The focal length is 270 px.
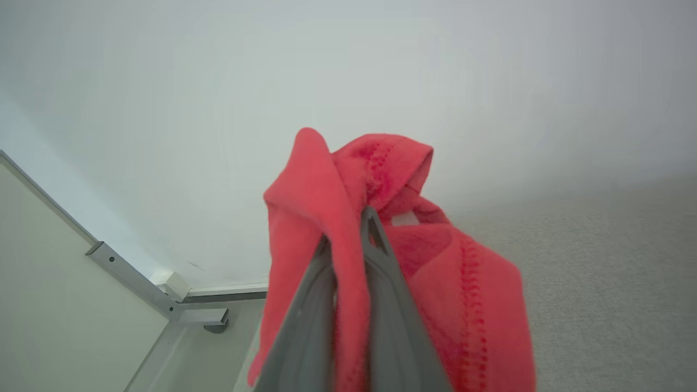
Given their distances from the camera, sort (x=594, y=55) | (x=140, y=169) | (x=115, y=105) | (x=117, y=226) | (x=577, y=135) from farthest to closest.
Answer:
1. (x=117, y=226)
2. (x=140, y=169)
3. (x=115, y=105)
4. (x=577, y=135)
5. (x=594, y=55)

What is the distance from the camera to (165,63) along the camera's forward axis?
1.512 feet

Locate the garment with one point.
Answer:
(441, 283)

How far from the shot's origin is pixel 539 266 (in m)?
0.30

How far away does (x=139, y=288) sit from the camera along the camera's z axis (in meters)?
0.72

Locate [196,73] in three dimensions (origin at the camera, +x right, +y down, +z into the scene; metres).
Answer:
(-0.277, -0.243, 0.466)

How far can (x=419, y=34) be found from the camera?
15.49 inches

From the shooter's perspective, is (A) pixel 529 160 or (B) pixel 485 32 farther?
(A) pixel 529 160

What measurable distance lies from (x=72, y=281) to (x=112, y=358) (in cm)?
22.7

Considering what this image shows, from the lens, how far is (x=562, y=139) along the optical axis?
0.45 meters

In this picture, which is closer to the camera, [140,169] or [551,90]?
[551,90]

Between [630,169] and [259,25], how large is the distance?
0.69 metres

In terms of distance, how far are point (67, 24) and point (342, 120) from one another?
0.53m

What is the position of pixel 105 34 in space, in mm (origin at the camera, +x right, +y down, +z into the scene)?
(-439, -311, 441)

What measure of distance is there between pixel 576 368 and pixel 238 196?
2.039ft

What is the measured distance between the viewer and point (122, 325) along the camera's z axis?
0.68 meters

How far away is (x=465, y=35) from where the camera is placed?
0.39 metres

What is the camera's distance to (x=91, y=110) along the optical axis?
20.73 inches
